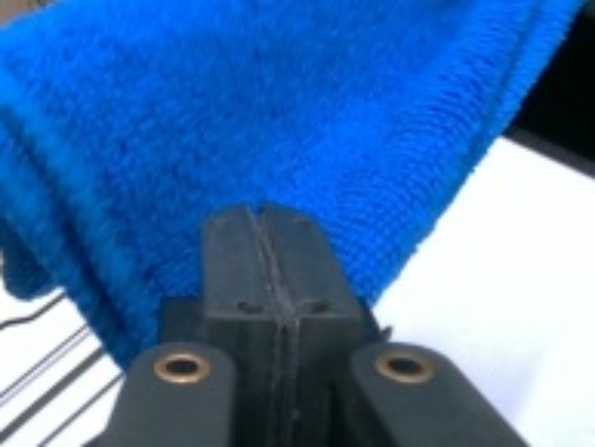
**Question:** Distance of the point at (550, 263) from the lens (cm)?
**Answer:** Roughly 46.8 centimetres from the viewpoint.

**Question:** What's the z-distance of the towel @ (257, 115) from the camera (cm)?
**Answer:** Roughly 14.0 centimetres.

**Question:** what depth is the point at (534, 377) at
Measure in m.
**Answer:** Roughly 0.405 metres.

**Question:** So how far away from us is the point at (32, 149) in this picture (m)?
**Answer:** 0.105 metres from the camera.

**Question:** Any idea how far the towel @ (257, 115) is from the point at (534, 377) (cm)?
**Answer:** They're about 31.9 centimetres apart.

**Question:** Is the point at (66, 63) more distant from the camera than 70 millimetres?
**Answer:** yep

